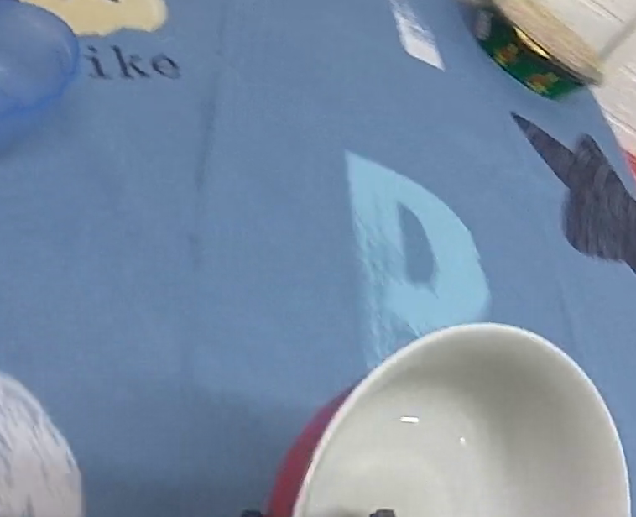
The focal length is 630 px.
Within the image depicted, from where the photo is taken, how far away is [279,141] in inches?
14.89

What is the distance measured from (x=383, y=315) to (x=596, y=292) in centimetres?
21.1

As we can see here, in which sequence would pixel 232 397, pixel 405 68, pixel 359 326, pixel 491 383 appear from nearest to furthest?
pixel 491 383 → pixel 232 397 → pixel 359 326 → pixel 405 68

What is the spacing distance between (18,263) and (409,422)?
18.5cm

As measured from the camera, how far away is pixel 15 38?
0.309 metres

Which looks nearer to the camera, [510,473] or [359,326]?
[510,473]

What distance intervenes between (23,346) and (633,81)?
2.702ft

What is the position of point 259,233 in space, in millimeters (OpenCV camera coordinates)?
(-30, -13, 326)

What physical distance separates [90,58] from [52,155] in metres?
0.091

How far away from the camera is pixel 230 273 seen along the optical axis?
30.2cm

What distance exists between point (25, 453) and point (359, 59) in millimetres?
386

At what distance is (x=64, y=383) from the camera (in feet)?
0.764

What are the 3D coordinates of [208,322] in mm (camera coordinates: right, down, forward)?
(-50, 28, 280)

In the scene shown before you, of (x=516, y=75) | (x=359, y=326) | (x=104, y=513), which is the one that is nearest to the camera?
(x=104, y=513)

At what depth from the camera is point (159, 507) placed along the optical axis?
220mm

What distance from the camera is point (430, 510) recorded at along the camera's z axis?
0.556 feet

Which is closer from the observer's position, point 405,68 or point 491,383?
point 491,383

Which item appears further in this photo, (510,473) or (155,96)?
(155,96)

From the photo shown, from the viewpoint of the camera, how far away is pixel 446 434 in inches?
6.93

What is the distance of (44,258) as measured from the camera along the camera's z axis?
0.861 ft

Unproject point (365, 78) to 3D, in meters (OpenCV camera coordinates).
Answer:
(0.035, -0.140, 0.471)

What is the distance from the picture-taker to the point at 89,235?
0.280 meters

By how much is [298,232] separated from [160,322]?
10.0cm
